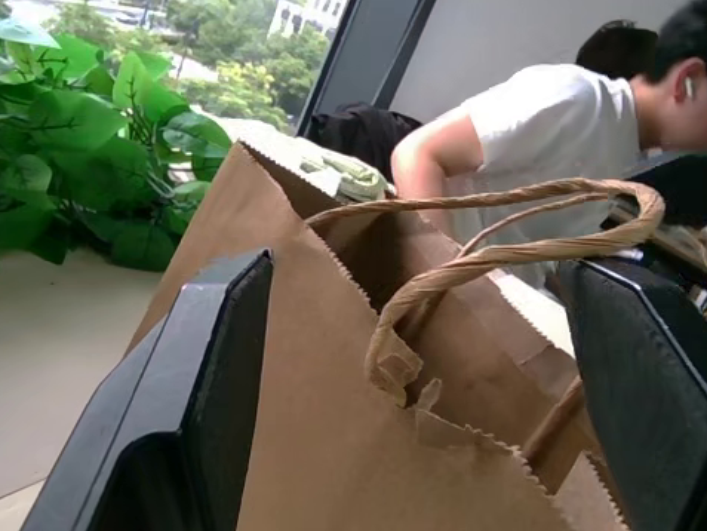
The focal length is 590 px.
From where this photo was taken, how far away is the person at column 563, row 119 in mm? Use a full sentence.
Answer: The scene depth at the person at column 563, row 119 is 859 millimetres.
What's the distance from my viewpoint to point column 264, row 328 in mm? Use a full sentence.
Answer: The camera's distance to point column 264, row 328 comes out to 101 millimetres.
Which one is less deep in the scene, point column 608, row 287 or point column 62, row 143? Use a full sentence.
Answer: Between point column 608, row 287 and point column 62, row 143, the lens is nearest to point column 608, row 287.
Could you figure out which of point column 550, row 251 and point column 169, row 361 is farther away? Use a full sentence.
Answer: Measured from the camera, the farther of point column 550, row 251 and point column 169, row 361 is point column 550, row 251.
